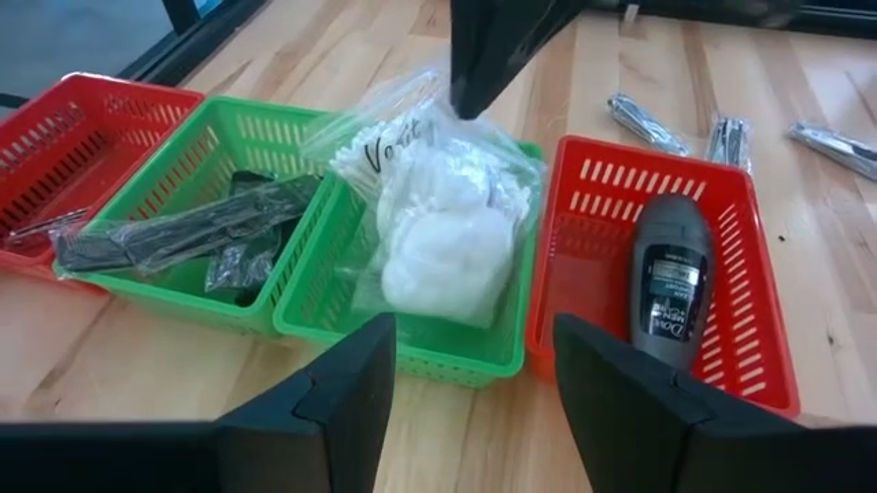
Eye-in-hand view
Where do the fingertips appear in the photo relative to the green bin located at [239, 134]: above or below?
Below.

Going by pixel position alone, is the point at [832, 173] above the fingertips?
Yes.

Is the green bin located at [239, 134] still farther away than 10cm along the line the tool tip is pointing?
Yes.

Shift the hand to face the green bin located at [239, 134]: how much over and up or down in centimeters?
15.7cm left, then 2.5cm up.

